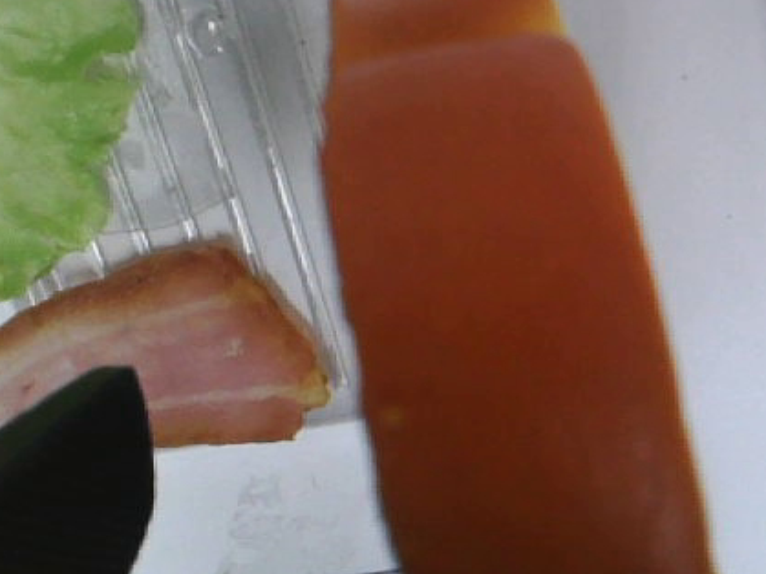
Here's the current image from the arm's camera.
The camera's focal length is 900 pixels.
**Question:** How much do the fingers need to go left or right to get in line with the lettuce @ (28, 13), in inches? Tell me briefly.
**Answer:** In the left-right direction, the lettuce @ (28, 13) is displaced from the claw by 3.4 inches left.

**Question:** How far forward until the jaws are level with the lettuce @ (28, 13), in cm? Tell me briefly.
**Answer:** To be level with the lettuce @ (28, 13), the gripper must still advance 7.2 centimeters.

